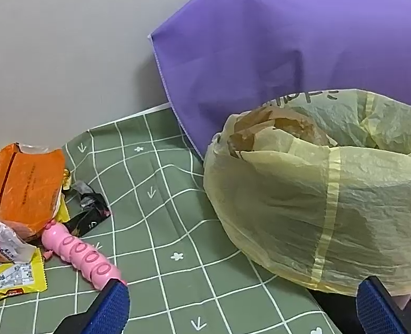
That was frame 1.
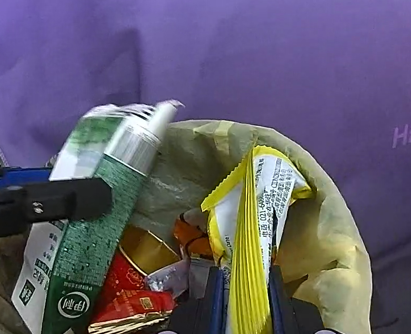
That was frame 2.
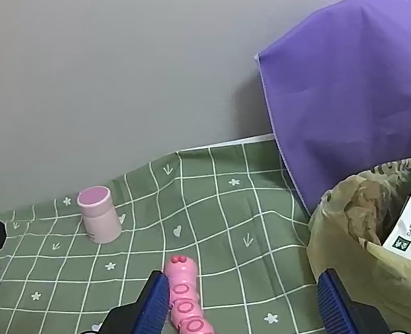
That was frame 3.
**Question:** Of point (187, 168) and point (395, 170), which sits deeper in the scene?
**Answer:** Point (187, 168), I'd say.

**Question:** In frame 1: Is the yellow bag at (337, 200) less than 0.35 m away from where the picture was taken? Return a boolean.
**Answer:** True

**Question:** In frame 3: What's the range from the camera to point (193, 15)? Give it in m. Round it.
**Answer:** Roughly 0.39 m.

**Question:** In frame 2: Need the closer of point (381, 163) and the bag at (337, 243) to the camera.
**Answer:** The bag at (337, 243) sits closer.

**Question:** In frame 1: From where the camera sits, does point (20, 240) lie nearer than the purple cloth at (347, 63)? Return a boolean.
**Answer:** True

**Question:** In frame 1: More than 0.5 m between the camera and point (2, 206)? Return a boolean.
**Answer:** False

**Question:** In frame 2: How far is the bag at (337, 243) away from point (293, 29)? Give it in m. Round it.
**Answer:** Around 0.19 m.

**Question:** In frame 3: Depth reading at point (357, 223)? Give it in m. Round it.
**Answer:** Point (357, 223) sits about 0.28 m away.

